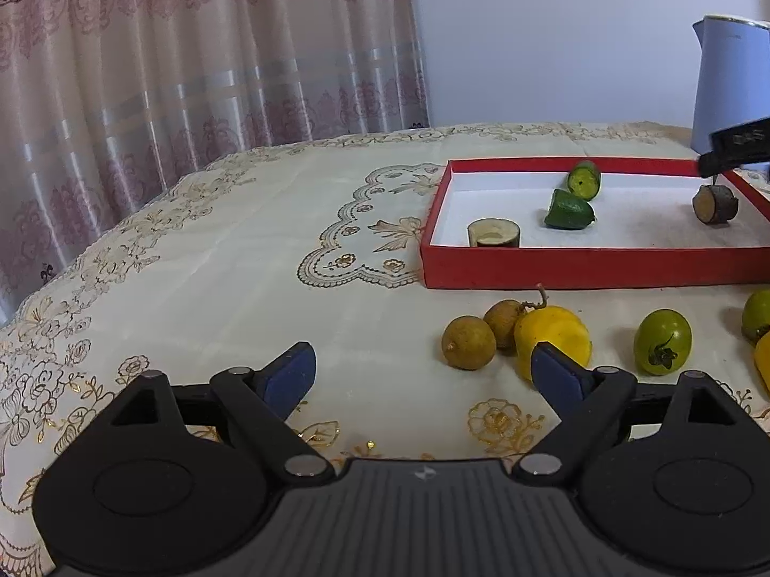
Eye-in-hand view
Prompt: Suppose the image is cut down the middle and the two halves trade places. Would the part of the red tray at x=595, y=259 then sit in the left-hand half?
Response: yes

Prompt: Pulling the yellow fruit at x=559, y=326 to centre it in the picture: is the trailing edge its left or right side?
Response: right

